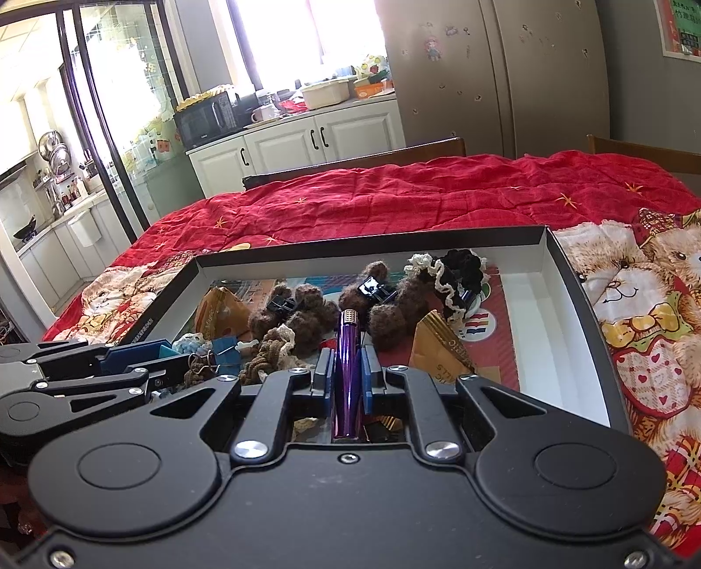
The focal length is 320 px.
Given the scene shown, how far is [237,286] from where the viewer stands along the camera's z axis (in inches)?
11.69

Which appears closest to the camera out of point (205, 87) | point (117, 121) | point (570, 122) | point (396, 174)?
point (396, 174)

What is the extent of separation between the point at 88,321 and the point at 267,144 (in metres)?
1.596

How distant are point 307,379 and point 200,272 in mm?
256

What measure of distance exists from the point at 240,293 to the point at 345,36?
203.1 cm

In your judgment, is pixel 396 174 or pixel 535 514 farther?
pixel 396 174

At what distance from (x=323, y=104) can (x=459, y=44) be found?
0.872 meters

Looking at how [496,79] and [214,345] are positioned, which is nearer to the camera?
[214,345]

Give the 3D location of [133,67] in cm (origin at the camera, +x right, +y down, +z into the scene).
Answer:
(-142.9, -139.0, 148.7)

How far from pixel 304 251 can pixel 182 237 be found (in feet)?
0.989

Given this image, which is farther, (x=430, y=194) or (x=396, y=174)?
(x=396, y=174)

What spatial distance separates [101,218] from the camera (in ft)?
6.928

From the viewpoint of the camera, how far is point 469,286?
203 mm

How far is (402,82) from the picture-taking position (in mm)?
1078

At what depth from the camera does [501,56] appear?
91.6cm

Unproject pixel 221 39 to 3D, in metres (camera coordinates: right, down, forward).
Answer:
(-0.858, -1.604, 1.668)

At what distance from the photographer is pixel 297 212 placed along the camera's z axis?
16.43 inches

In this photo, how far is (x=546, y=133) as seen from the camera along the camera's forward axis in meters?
1.032

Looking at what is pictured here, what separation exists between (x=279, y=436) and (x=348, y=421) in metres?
0.049

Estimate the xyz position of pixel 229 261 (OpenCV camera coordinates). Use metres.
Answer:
(-0.113, -0.013, 0.298)

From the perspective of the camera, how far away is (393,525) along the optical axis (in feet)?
0.125

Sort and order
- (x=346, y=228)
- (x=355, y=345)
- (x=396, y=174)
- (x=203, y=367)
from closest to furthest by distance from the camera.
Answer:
1. (x=355, y=345)
2. (x=203, y=367)
3. (x=346, y=228)
4. (x=396, y=174)

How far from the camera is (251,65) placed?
1.846 metres
